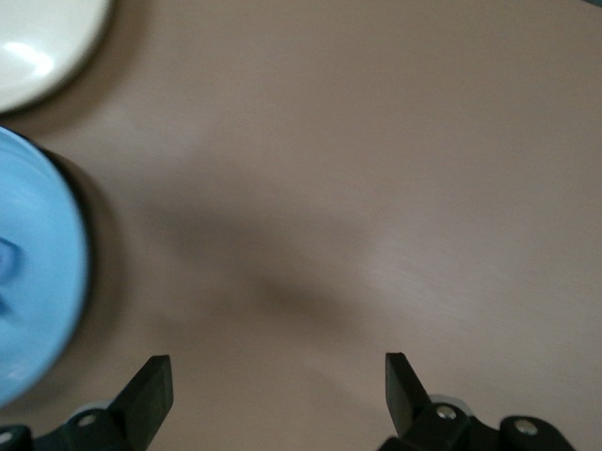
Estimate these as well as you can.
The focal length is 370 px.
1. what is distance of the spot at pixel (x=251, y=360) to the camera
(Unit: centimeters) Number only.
24.3
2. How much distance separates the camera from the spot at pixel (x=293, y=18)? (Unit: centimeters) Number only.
25.6
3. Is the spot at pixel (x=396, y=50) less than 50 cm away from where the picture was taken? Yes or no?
Yes.
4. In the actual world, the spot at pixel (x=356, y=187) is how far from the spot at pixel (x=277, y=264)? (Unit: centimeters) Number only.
7.4
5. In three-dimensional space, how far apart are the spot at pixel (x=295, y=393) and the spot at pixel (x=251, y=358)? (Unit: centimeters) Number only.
3.7
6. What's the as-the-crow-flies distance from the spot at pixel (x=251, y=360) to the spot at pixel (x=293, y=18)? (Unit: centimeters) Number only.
24.0
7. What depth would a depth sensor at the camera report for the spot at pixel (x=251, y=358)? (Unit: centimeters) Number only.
24.3
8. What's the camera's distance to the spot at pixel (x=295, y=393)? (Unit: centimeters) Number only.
24.0
